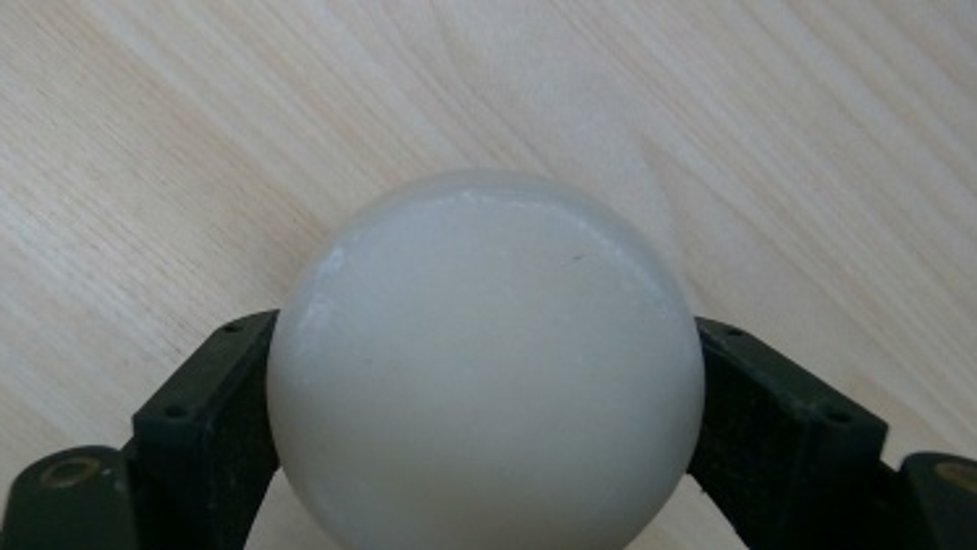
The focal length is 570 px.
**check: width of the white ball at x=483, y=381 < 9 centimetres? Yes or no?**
Yes

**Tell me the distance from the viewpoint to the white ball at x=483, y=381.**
Approximately 7.6 centimetres

